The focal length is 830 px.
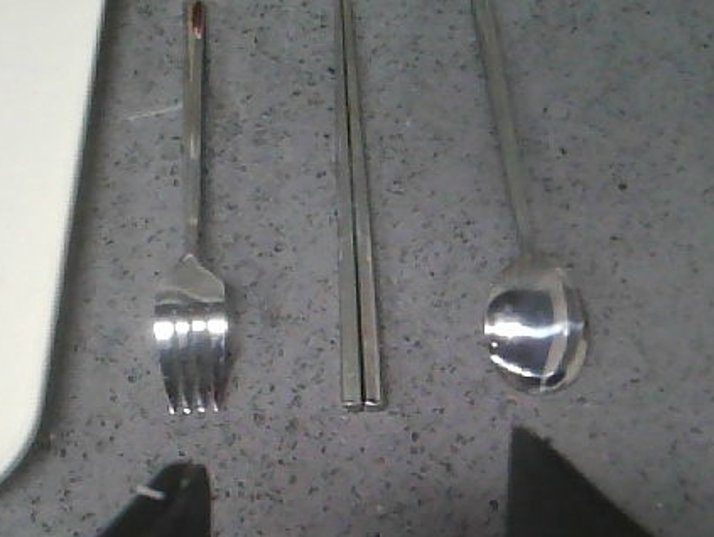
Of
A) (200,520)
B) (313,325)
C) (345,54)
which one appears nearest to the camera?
(200,520)

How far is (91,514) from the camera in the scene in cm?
26.1

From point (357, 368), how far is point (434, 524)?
5.8cm

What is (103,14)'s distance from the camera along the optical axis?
34.9 cm

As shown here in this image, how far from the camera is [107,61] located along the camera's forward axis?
0.35 m

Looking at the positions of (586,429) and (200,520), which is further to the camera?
(586,429)

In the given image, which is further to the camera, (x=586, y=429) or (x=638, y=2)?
(x=638, y=2)

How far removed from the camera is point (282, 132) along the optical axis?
33.5 centimetres

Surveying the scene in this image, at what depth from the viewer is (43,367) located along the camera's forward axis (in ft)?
0.89

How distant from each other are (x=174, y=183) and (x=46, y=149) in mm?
52

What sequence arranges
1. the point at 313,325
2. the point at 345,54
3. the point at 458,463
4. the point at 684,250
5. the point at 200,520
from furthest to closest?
the point at 345,54 → the point at 684,250 → the point at 313,325 → the point at 458,463 → the point at 200,520

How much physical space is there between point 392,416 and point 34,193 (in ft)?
0.52

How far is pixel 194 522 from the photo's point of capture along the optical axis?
105mm

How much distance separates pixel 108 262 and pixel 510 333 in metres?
0.15

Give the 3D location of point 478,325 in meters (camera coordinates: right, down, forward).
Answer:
(0.044, 0.020, 0.298)

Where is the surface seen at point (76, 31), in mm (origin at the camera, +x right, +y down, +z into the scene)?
(-117, -99, 352)

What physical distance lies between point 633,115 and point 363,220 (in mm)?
124

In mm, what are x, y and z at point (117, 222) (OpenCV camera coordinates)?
(-90, -17, 311)

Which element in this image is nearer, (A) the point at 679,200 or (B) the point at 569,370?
(B) the point at 569,370

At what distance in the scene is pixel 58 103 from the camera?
1.096ft

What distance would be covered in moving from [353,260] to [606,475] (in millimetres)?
115

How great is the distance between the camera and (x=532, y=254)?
0.31 meters

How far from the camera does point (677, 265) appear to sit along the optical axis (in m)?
0.31
